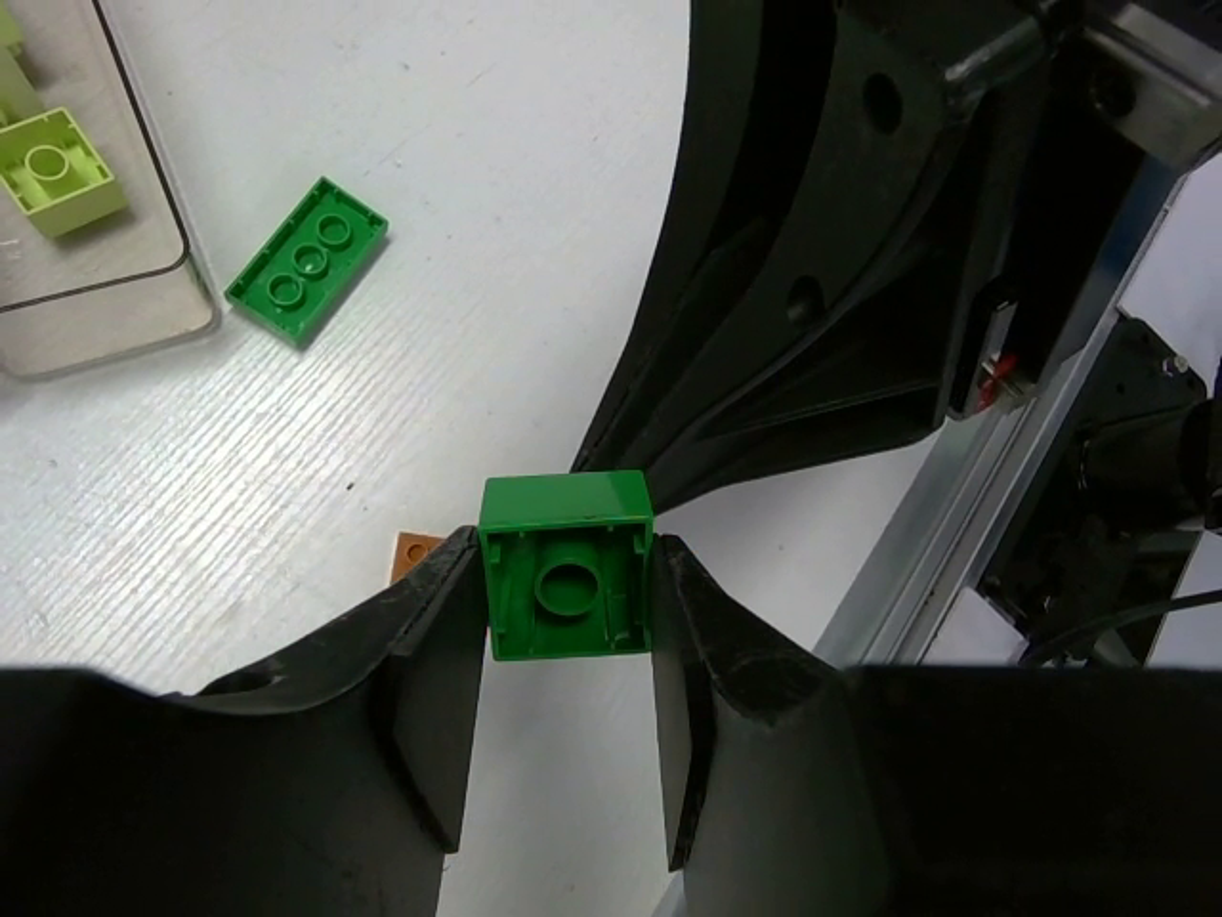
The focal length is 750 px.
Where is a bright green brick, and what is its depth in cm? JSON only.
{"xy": [566, 595], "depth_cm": 14.4}
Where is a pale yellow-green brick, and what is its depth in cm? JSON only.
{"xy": [58, 169], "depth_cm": 26.8}
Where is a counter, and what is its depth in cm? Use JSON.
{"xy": [287, 478], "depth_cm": 29.2}
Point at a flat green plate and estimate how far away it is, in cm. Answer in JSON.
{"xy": [310, 260], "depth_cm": 30.2}
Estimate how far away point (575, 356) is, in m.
0.34
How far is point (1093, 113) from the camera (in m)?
0.09
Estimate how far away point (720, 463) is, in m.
0.17
